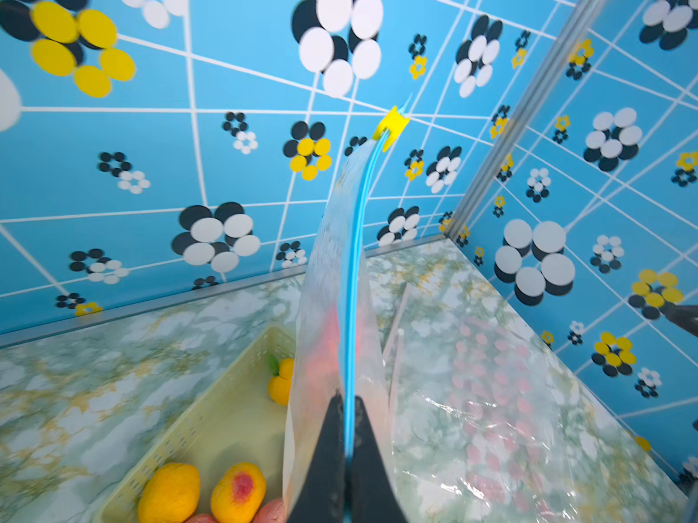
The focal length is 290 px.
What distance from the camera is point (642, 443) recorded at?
2.333 feet

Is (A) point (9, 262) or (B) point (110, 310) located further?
(B) point (110, 310)

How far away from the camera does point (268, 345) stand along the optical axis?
0.519 m

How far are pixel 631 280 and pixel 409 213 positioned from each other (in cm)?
50.7

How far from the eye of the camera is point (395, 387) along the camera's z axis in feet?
1.918

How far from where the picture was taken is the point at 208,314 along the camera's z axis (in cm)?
57.3

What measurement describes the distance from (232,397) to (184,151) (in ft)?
1.236

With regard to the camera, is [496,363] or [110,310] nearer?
[110,310]

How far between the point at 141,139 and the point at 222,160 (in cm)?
11.5

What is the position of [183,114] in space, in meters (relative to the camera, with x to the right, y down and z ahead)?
(-0.236, -0.196, 0.400)

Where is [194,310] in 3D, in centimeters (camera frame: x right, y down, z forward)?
(-30.3, 8.9, 57.0)

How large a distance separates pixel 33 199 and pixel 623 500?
3.469ft

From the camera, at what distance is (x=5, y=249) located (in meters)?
0.401

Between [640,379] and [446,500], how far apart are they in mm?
544

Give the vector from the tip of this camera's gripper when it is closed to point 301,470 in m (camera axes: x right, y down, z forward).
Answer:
(-0.015, 0.025, 0.012)

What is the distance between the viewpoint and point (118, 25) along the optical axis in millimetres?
304

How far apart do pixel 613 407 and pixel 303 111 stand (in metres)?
0.945

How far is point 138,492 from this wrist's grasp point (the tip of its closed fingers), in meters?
0.430

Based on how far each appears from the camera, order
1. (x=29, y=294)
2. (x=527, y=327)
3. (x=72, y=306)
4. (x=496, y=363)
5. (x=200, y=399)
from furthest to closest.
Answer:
(x=527, y=327) > (x=496, y=363) > (x=72, y=306) > (x=29, y=294) > (x=200, y=399)

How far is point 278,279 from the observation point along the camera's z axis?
26.64 inches

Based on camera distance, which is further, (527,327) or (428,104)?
(527,327)

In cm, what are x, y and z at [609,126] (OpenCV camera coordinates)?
(55.5, -27.1, 63.1)

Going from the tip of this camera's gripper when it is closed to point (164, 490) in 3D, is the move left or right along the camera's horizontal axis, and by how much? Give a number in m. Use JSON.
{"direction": "left", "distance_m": 0.221}

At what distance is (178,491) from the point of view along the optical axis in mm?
367

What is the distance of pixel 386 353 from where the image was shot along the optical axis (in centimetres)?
62.8

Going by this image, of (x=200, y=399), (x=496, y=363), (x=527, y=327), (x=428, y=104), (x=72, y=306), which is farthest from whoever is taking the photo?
(x=527, y=327)

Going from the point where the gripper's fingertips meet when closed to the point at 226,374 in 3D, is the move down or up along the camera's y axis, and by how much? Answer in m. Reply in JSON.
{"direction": "down", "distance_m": 0.114}
